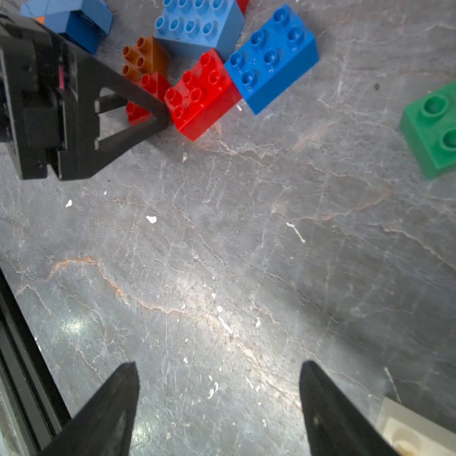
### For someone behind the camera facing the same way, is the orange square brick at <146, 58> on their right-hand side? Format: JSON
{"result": "no"}

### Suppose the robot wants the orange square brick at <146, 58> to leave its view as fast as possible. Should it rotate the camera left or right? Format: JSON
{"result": "right"}

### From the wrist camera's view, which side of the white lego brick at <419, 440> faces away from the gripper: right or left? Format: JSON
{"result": "right"}

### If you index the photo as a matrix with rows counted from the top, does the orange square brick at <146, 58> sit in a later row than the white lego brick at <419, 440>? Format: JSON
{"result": "no"}

